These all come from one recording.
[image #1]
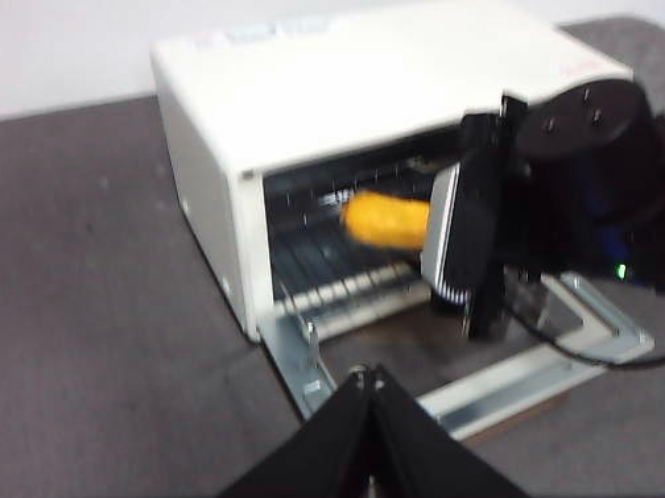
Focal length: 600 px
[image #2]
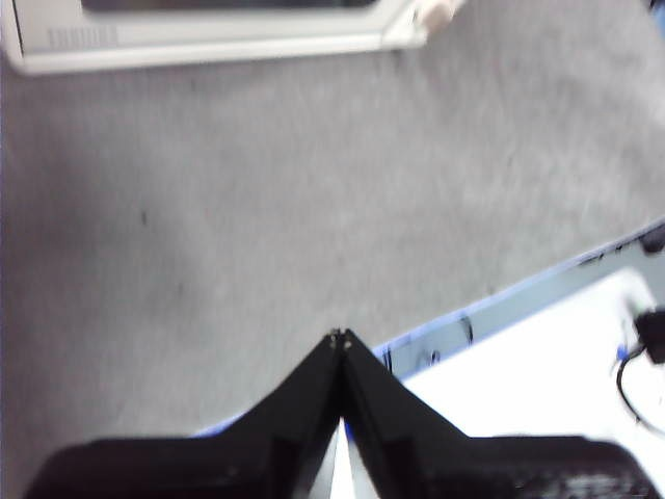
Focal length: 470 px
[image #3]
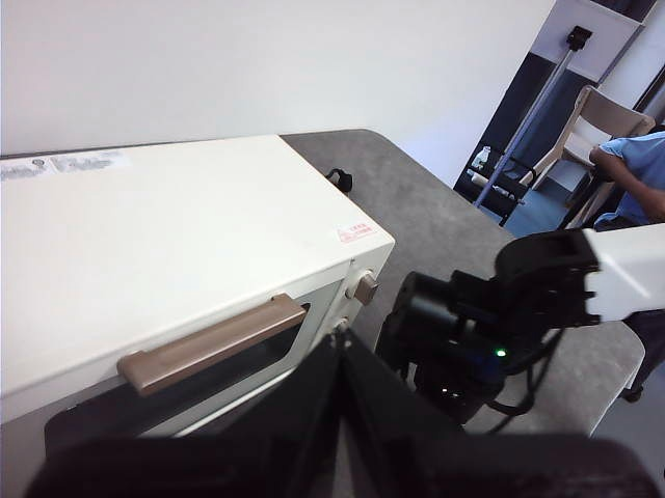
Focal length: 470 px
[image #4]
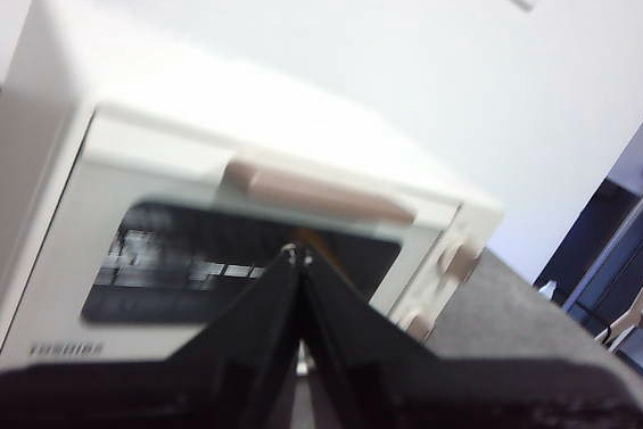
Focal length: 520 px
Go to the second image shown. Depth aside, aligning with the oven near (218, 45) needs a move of 9.3 centimetres to the left and 9.0 centimetres up.
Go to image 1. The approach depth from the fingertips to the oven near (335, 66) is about 40.4 centimetres.
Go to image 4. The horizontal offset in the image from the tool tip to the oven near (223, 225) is 4.6 centimetres to the left.
